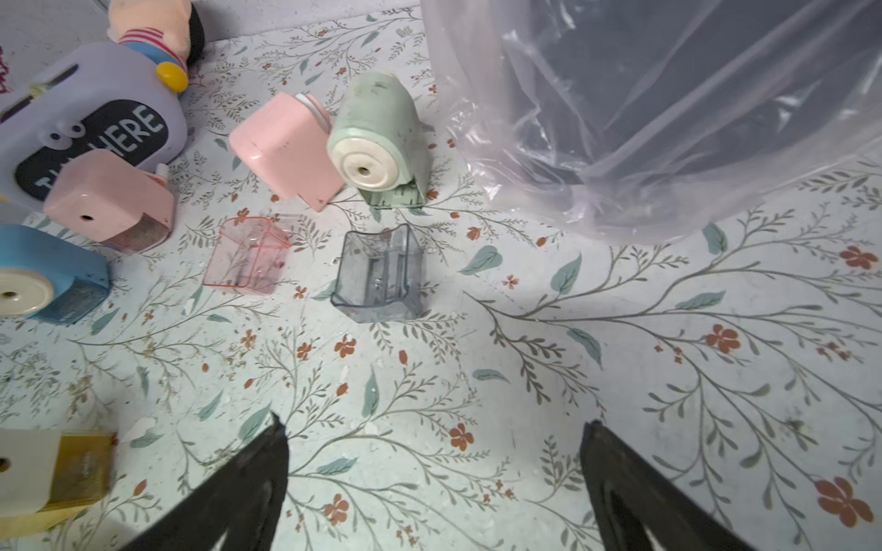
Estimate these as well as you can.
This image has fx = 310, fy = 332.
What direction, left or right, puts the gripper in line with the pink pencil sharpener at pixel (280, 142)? I'd say left.
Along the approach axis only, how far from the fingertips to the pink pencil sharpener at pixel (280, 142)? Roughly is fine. About 0.19 metres, forward only.
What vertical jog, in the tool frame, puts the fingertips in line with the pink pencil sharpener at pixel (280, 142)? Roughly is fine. It's 0.06 metres up in the gripper's frame.
